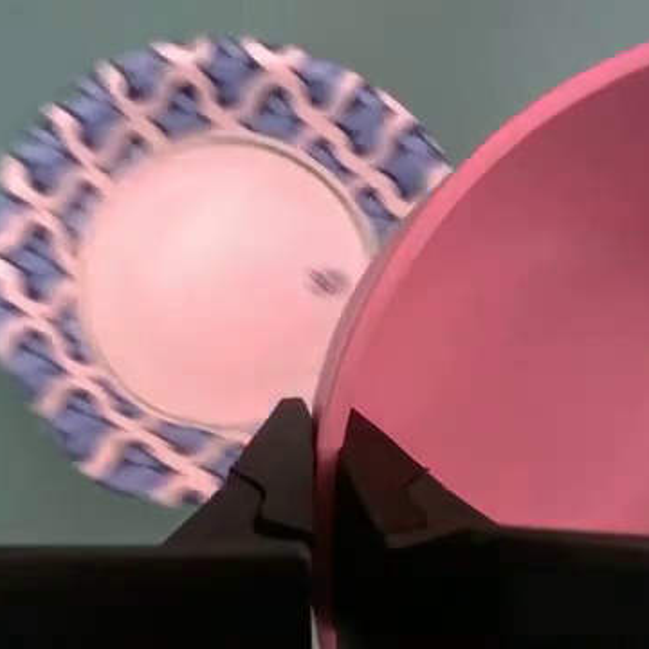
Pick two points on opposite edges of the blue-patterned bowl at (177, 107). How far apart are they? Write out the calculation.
Real size ≈ 17.7 cm
Edge pixels: (56, 439), (296, 48)
Size in pixels = √((296 - 56)² + (439 - 48)²) = 459 px
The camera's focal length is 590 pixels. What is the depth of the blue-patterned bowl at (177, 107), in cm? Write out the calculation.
Distance from the camera = focal length · real size / size in pixels = 590 · 17.7 / 459 = 22.8 cm
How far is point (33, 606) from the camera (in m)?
0.036
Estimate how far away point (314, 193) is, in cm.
26.4
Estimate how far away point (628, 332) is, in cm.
13.6
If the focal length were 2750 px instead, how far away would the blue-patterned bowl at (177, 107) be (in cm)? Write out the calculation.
Distance from the camera = focal length · real size / size in pixels = 2750 · 17.7 / 459 = 106.0 cm
